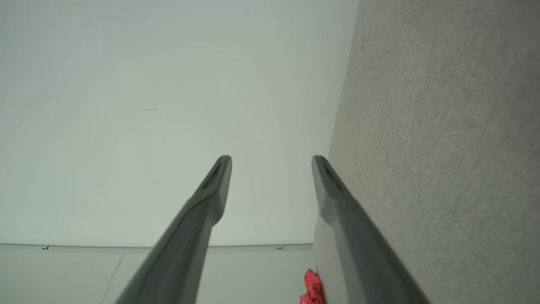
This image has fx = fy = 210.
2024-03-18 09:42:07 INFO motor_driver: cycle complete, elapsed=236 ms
> What depth does the camera see the spot at <466, 240> at? Answer in m.
Approx. 0.134 m
> Give me the range from the camera to the point at <312, 289>. Answer in m.
Approx. 0.494 m
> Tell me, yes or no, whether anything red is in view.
Yes, a red item near the bottom.
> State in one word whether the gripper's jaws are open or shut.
Open
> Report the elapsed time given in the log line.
236 ms
> How far off is the spot at <448, 36> from whoever took this picture? Answer in m.
Approx. 0.142 m
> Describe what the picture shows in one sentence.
Two grey gripper fingers point towards a plain pale surface beside a grey textured one, with a small crumpled red item near the bottom edge.
